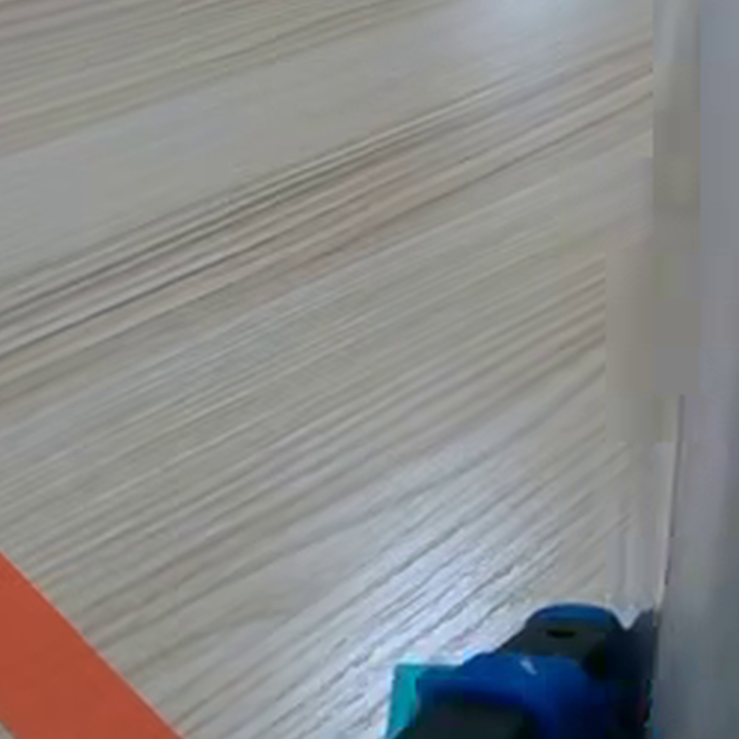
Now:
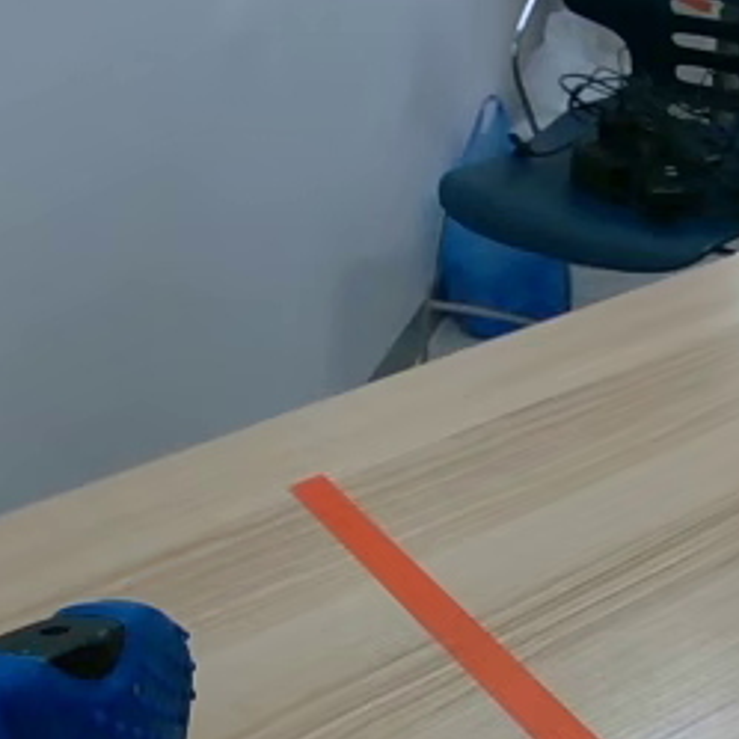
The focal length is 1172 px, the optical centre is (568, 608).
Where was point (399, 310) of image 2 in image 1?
hidden
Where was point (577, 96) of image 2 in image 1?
out of view
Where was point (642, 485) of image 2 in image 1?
[194, 125]
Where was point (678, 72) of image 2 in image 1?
out of view
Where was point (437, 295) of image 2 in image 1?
hidden
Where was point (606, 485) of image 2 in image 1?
[128, 125]
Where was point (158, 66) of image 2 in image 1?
out of view
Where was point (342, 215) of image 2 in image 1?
out of view
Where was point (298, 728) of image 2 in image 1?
out of view
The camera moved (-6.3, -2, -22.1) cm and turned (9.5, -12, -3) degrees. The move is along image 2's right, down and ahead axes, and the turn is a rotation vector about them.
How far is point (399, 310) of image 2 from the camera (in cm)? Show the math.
In image 1: hidden, so can't triangulate
Depth: about 196.8 cm
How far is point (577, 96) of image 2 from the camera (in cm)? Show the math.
In image 1: out of view, so can't triangulate
Depth: about 180.5 cm
